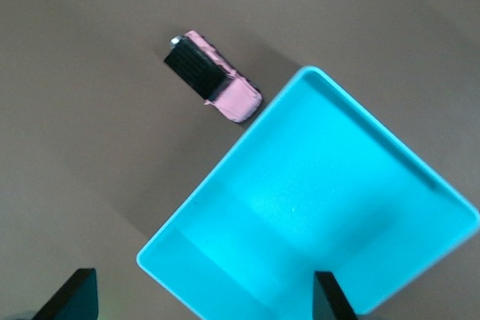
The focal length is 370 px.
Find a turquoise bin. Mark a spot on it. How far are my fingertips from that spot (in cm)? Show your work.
Where the fingertips would meet: at (208, 278), depth ~ 16.4 cm
Turquoise bin: at (318, 190), depth ~ 46.5 cm
Ahead = object depth - fingertip depth = 46.5 - 16.4 = 30.1 cm
Right of the fingertips ~ 11.9 cm
Down from the fingertips ~ -0.2 cm
Total distance = sqrt(ahead**2 + right**2 + down**2) = sqrt(30.1**2 + 11.9**2 + (-0.2)**2) = 32.4 cm
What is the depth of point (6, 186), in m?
0.561
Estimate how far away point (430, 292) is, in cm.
46.9
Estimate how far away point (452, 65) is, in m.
0.402
